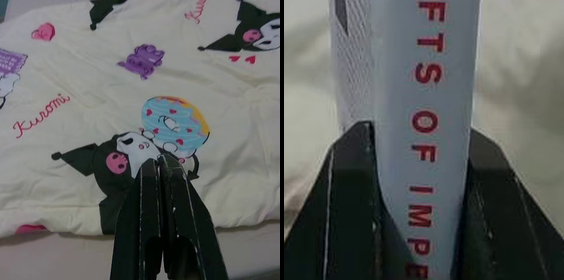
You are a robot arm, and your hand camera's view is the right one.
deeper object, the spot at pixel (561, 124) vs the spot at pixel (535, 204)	the spot at pixel (561, 124)
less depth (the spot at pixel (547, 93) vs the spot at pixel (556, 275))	the spot at pixel (556, 275)
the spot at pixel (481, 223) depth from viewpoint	7.7 cm
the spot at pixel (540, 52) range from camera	34.9 cm
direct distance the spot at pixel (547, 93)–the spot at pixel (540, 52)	2.4 cm
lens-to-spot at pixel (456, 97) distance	7.4 cm
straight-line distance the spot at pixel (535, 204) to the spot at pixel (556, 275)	1.1 cm
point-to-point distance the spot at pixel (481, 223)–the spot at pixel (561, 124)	28.2 cm
